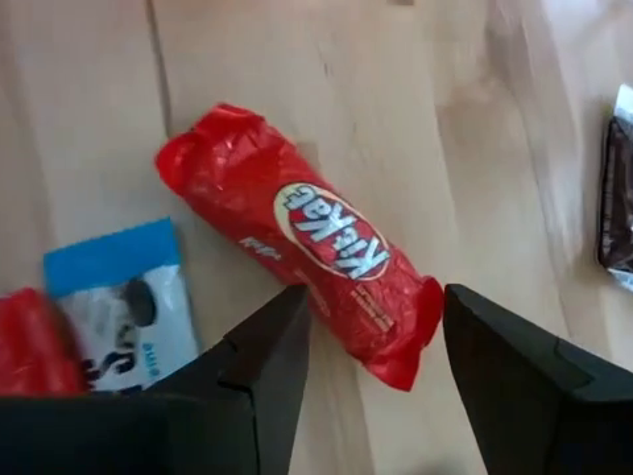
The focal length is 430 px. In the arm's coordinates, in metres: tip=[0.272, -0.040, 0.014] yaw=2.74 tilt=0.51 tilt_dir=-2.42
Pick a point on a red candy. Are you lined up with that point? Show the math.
Red candy: pixel (303, 251)
Spot straight below the gripper: (383, 307)
Offset right in the picture ~ -0.021 m
Offset up in the picture ~ 0.015 m
Picture right, in the arm's axes = (cos(yaw), sin(yaw)) = (cos(2.74), sin(2.74)) = (-0.920, 0.391)
Picture up, in the arm's axes = (-sin(yaw), cos(yaw)) = (-0.391, -0.920)
Move = offset right * picture right + offset up * picture up = -0.021 * (-0.920, 0.391) + 0.015 * (-0.391, -0.920) = (0.013, -0.022) m
New position = tip + move = (0.272, -0.040) + (0.013, -0.022) = (0.285, -0.062) m
Length of the move = sqrt(0.013**2 + (-0.022)**2) = 0.026 m
Lined up (within 0.02 m)? 0.026 >= 0.02, so no
